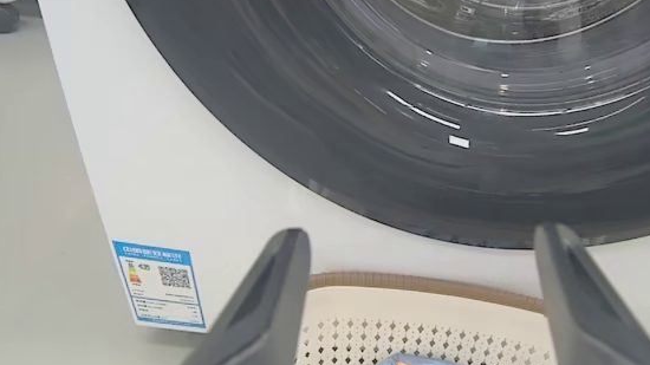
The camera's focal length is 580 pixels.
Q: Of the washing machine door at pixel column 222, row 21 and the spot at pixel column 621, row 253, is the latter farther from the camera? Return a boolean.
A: true
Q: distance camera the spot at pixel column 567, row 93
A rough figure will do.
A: The depth is 0.37 m.
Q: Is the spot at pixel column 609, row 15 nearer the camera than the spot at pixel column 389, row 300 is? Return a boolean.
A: true
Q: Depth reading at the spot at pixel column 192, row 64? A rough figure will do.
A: Maybe 0.37 m.
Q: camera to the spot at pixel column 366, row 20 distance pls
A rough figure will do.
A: The camera is 0.38 m from the spot at pixel column 366, row 20.
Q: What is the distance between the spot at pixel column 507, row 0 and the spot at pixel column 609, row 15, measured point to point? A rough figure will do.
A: Looks like 0.07 m.
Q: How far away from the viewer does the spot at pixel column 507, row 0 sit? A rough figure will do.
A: 0.38 m.
